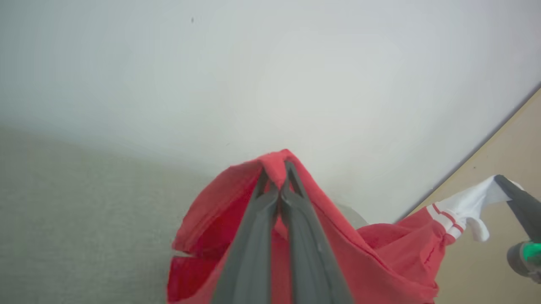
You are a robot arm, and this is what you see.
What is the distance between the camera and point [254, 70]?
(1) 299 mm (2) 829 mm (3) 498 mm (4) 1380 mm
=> 3
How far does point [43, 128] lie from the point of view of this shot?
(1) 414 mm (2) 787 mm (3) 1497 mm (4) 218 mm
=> 1
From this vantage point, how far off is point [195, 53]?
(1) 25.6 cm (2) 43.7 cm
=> 2
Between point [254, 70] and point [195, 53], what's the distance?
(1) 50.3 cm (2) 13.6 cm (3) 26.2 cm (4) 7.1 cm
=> 2
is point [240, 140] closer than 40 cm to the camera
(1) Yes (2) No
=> 2
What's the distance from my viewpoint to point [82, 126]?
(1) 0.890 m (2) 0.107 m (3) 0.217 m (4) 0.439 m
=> 4
